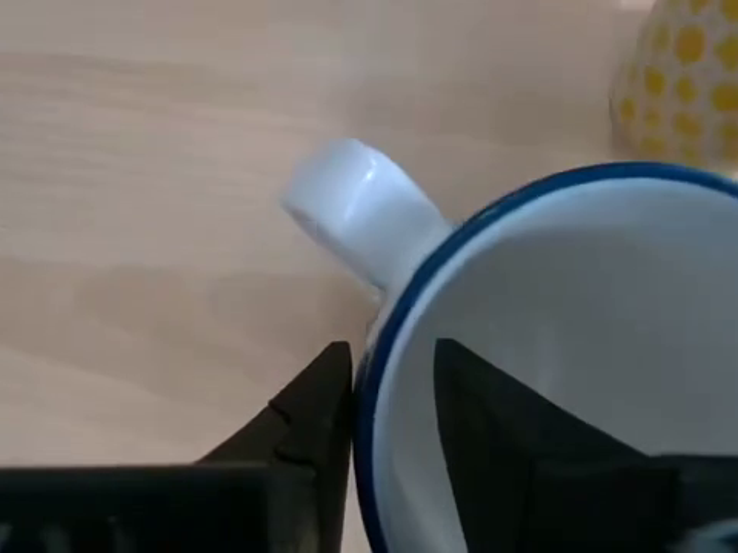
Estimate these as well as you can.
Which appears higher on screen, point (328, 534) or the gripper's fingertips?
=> the gripper's fingertips
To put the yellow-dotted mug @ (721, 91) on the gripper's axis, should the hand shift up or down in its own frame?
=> up
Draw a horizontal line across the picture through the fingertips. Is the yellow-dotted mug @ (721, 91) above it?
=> yes
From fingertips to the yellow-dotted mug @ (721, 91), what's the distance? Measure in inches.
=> about 5.4 in
